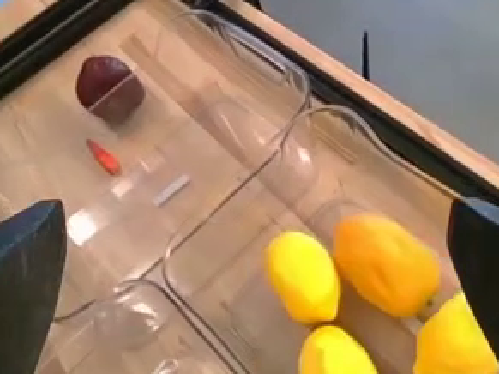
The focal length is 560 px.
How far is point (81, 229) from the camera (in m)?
0.53
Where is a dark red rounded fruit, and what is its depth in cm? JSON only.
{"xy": [108, 84], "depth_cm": 55.7}
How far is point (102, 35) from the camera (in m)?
0.70
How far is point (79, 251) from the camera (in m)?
0.51
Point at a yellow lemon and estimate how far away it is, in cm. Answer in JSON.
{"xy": [455, 366], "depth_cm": 33.9}
